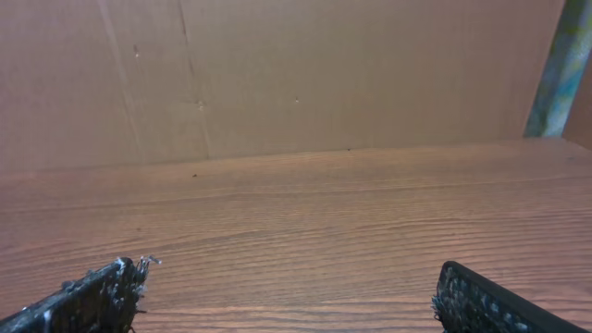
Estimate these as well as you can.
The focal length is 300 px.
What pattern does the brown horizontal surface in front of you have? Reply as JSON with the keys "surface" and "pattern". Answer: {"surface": "brown horizontal surface", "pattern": "wood grain"}
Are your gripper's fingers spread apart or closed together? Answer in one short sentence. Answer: My gripper's fingers are spread apart.
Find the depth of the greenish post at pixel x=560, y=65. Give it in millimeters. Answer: The distance from the camera to the greenish post at pixel x=560, y=65 is 569 millimetres.
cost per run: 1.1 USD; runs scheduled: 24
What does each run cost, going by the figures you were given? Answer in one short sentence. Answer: Each run costs 1.1 USD.
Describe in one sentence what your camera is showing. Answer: A bare brown wood-grain surface with a plain tan panel behind it, a bluish-green strip at the upper right, and my two dark gripper fingers at the bottom corners.
